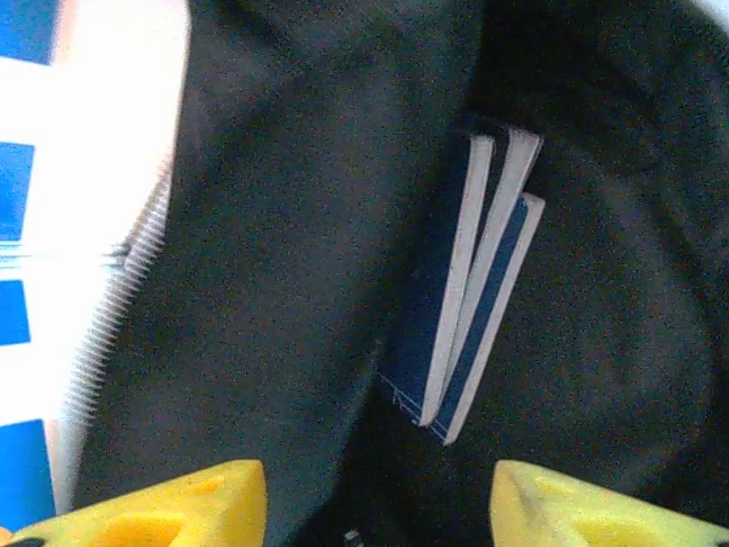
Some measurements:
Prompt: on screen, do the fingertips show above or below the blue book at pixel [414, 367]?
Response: below

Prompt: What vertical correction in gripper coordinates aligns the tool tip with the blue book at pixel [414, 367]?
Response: down: 2.6 inches

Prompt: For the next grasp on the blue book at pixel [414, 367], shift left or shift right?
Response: right

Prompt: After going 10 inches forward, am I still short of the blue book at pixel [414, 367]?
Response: no

